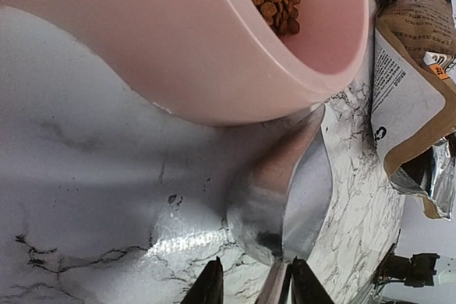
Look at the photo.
Prompt: Where does the pink bowl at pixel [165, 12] sit laterally compared with the fingertips?
Response: The off-center distance of the pink bowl from the gripper centerline is 2 cm to the left.

Prompt: how far to the scoop at pixel [279, 199] from gripper tips in each direction
Response: Getting the fingertips onto the scoop at pixel [279, 199] requires moving 1 cm to the right, 2 cm up and 2 cm forward.

